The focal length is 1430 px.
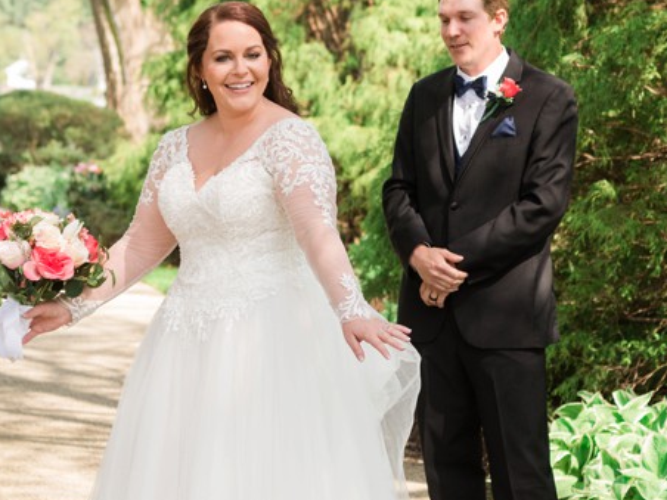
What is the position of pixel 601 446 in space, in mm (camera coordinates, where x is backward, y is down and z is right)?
(-5707, 790, 1078)

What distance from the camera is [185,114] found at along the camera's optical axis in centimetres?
1508

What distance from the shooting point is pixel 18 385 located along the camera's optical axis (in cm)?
954

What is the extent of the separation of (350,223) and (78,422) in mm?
6172

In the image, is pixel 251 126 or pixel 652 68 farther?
pixel 652 68

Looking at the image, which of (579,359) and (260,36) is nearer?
(260,36)

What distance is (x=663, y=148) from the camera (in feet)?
23.0

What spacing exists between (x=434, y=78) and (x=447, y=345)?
34.9 inches

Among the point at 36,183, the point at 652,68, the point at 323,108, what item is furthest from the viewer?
the point at 36,183

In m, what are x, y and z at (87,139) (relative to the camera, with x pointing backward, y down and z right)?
(-26.23, -2.02, -4.50)

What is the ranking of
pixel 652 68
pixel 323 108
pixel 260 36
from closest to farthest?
pixel 260 36 < pixel 652 68 < pixel 323 108

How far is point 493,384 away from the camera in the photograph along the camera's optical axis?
443cm

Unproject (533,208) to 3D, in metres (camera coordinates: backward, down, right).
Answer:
(-4.36, -0.13, 0.61)

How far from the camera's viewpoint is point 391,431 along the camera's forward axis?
411cm

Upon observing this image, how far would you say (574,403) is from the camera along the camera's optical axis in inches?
258

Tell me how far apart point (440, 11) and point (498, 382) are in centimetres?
119

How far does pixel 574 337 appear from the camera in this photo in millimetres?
7148

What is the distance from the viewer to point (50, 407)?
8834mm

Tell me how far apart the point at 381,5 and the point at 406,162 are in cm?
877

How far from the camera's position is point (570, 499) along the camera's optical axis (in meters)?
5.68

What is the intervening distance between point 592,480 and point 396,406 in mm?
1824

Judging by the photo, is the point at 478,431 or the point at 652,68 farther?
the point at 652,68

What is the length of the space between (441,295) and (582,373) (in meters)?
2.99
